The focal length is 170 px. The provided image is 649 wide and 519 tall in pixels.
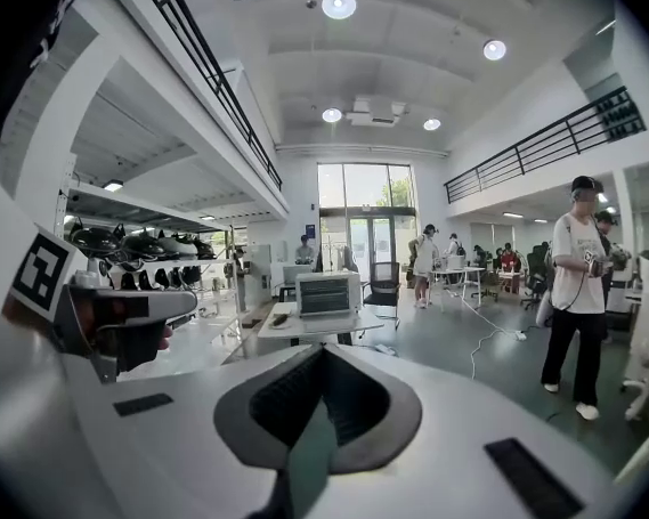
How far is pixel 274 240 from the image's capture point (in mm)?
5497

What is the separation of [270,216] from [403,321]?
4.908m

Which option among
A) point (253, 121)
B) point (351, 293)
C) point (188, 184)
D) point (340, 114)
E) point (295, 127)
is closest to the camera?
point (351, 293)

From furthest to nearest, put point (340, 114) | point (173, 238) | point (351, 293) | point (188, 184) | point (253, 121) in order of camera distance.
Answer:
point (340, 114) > point (253, 121) > point (188, 184) > point (173, 238) > point (351, 293)

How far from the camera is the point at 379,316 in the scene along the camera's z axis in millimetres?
3261

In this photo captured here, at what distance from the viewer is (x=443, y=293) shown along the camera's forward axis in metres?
4.168

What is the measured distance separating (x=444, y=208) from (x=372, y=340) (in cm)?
535.4

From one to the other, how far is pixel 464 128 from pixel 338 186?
476.3 centimetres

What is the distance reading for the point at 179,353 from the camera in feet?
4.323

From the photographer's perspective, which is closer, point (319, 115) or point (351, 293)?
point (351, 293)

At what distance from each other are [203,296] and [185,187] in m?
2.556

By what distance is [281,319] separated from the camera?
105.6cm

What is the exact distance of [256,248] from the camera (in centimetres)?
523.4

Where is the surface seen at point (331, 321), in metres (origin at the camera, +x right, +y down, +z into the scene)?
(0.044, 0.397, 1.072)

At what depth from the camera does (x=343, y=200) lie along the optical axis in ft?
18.688

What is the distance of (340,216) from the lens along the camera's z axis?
569.1 cm

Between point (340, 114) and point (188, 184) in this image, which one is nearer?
point (188, 184)

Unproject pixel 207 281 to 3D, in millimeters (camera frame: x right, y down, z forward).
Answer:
(-1928, 353, 2503)

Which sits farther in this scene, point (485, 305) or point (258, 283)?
point (258, 283)

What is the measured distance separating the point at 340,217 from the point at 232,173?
3943mm

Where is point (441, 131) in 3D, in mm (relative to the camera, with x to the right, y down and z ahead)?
(4003, -4389, 4386)

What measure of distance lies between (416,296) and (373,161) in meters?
4.752

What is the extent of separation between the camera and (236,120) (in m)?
2.381
